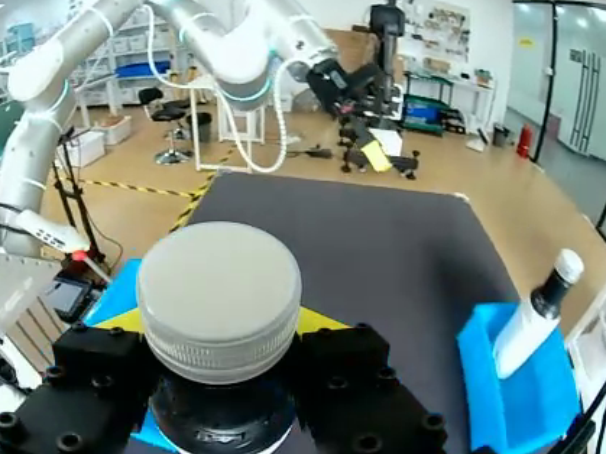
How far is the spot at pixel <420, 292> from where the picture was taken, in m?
0.49 m
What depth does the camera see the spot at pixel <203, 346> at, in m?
0.06 m
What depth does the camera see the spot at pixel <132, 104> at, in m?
3.85 m
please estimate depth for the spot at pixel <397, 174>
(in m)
2.66 m
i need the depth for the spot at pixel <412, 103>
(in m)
3.72 m
